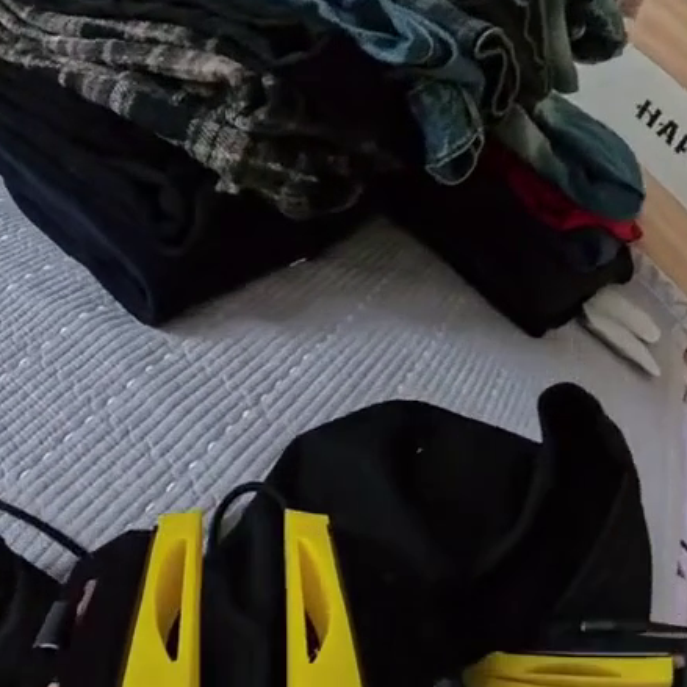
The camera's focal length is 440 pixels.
[INFO] real distance the surface at (10, 589) to the surface at (457, 136): 385 millimetres
[INFO] estimated depth of the surface at (144, 382): 313 millimetres
[INFO] the surface at (371, 374) vs the surface at (183, 233) farther: the surface at (371, 374)
[INFO] line length the surface at (371, 374) to the surface at (104, 129): 318 millimetres
[INFO] the surface at (104, 129) z distance from camera: 332 millimetres
[INFO] nearer item, the surface at (201, 254) vs the surface at (10, 589): the surface at (10, 589)
[INFO] the surface at (457, 136) distance from viewpoint: 303 millimetres
